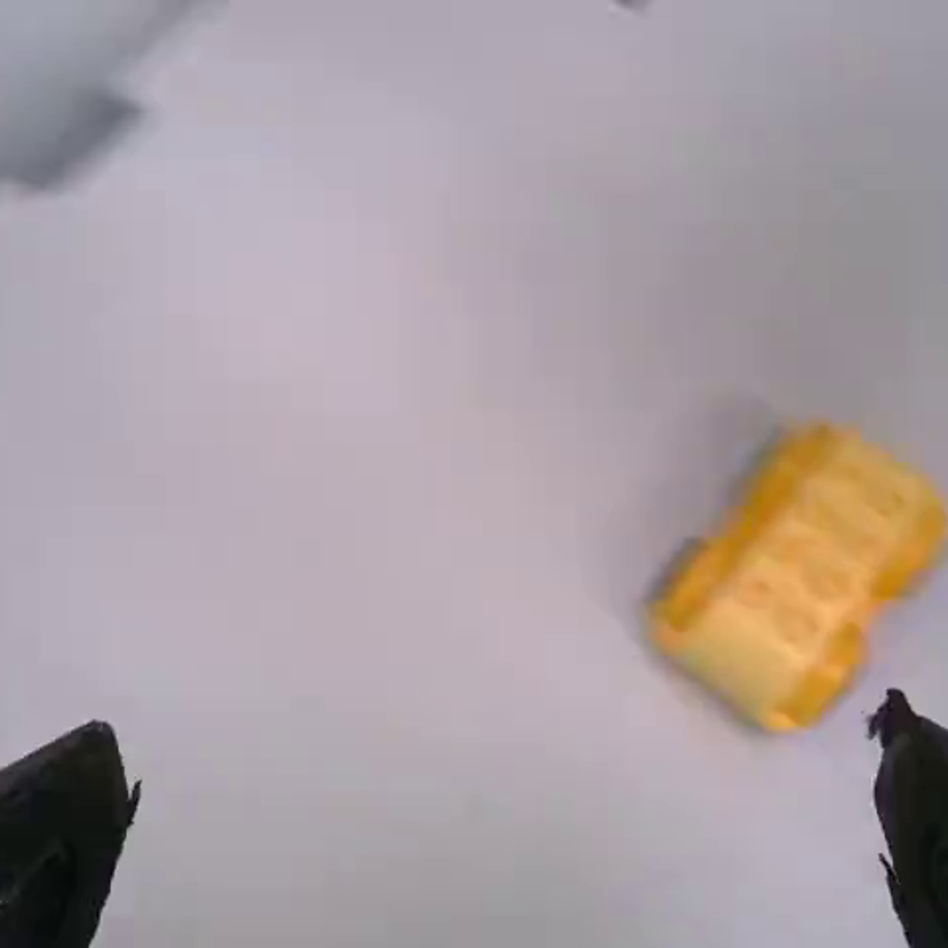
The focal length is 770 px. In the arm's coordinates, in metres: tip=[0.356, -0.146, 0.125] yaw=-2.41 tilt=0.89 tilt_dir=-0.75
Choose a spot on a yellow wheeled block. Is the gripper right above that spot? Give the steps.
Yellow wheeled block: at (765, 613)
Spot straight below the gripper: (562, 804)
Gap right in the picture ≈ 0.062 m
Gap up in the picture ≈ 0.049 m
Picture right, in the arm's axes = (cos(yaw), sin(yaw)) = (cos(-2.41), sin(-2.41)) = (-0.744, -0.668)
Picture up, in the arm's axes = (-sin(yaw), cos(yaw)) = (0.668, -0.744)
Move = gap right × picture right + gap up × picture up = 0.062 × (-0.744, -0.668) + 0.049 × (0.668, -0.744) = (-0.013, -0.078) m
Goal = tip + move = (0.356, -0.146) + (-0.013, -0.078) = (0.343, -0.224) m
Length of the move = √((-0.013)² + (-0.078)²) = 0.079 m
Lined up (within 0.02 m)? 0.079 ≥ 0.02, so no
